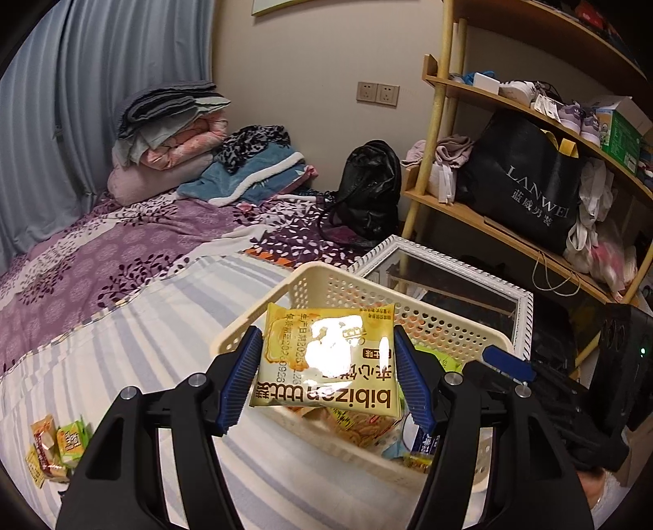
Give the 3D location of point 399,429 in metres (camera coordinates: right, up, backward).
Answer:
(0.080, -0.170, -0.217)

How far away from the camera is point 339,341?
103mm

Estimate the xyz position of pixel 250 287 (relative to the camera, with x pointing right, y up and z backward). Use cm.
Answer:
(-13.6, -3.7, -45.2)

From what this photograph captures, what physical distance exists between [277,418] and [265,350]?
0.185m

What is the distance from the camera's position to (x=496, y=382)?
0.128 meters

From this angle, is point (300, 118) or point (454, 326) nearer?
point (454, 326)

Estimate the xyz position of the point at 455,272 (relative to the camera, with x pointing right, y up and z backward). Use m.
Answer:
(0.311, -0.010, -0.540)

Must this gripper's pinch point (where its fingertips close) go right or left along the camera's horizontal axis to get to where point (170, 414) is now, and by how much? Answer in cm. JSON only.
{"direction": "left", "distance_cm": 4.6}

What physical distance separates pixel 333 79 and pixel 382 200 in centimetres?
59.6

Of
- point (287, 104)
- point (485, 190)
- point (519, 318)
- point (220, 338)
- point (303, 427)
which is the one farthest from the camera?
point (287, 104)

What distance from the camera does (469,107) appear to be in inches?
22.39

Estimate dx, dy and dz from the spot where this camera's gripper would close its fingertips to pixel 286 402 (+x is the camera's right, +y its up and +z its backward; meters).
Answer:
(-0.015, -0.019, 0.041)

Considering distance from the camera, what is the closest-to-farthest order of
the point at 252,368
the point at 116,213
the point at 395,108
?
the point at 252,368 < the point at 395,108 < the point at 116,213

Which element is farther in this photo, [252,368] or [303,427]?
[303,427]

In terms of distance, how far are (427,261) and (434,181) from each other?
0.670ft

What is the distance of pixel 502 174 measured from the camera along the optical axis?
44.2cm

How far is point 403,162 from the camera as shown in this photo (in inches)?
25.65

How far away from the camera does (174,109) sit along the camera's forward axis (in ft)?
2.547

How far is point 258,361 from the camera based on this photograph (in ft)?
0.326

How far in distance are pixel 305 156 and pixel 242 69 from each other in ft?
2.293

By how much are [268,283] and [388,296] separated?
0.807 ft

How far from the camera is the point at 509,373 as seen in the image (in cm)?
16.8

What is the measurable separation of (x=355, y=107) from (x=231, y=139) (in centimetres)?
59.3

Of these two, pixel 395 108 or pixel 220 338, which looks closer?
pixel 220 338

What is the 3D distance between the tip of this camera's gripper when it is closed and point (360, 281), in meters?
0.188

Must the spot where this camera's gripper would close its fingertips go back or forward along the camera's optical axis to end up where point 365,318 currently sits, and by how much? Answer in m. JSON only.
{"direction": "back", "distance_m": 0.021}

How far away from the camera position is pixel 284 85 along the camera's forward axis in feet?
3.136
